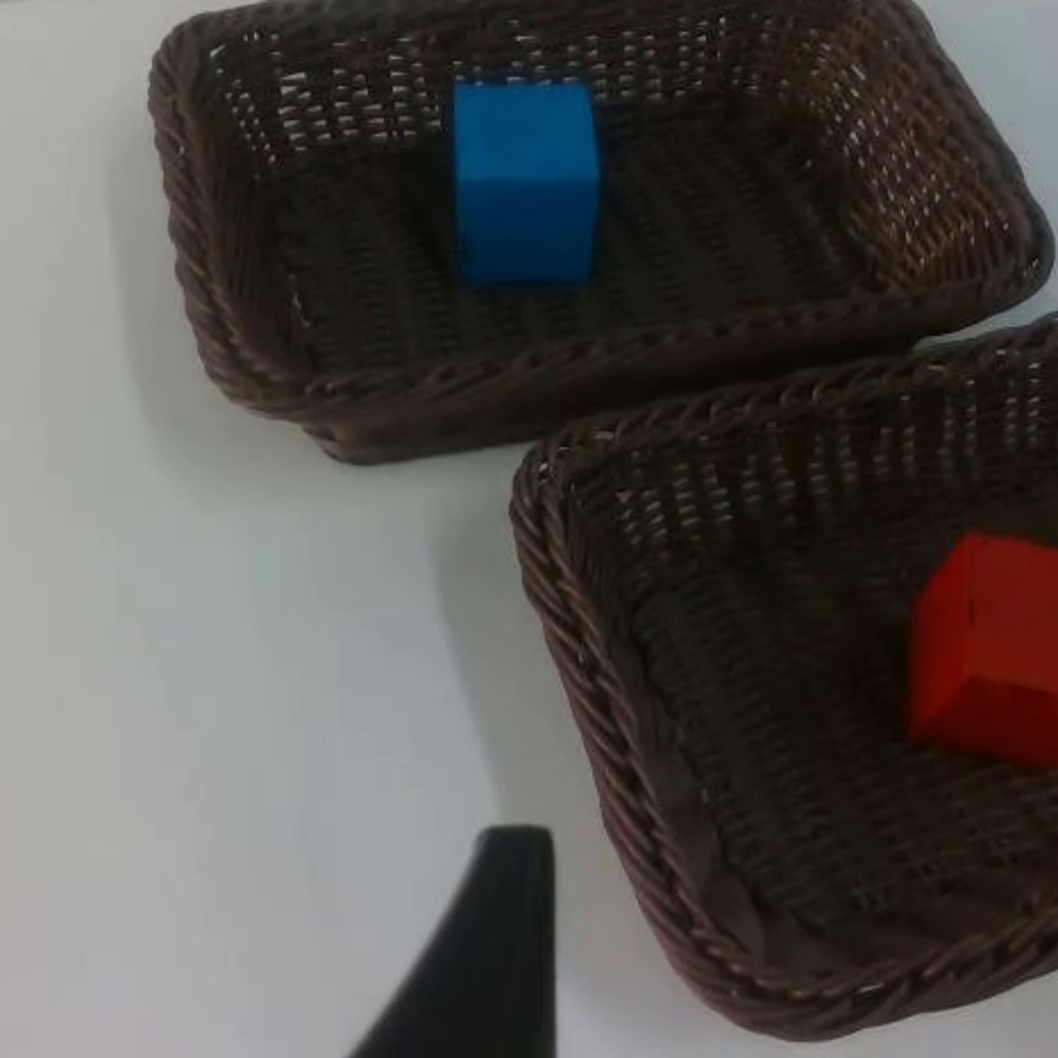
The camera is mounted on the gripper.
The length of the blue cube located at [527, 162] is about 6.9 centimetres.
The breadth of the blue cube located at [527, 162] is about 4.9 centimetres.
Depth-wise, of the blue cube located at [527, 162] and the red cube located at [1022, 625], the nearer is the red cube.
